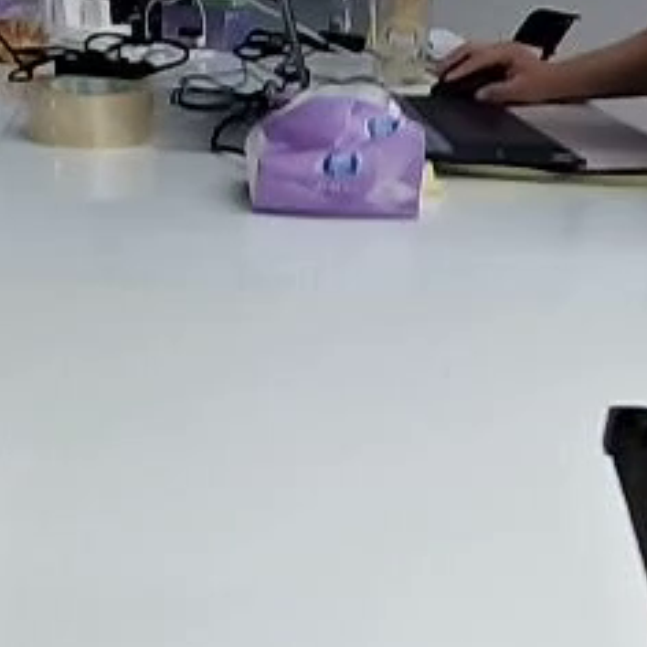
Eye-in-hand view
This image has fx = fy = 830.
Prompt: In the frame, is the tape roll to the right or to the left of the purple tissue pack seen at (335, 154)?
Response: left

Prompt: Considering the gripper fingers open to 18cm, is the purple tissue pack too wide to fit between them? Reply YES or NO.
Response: NO

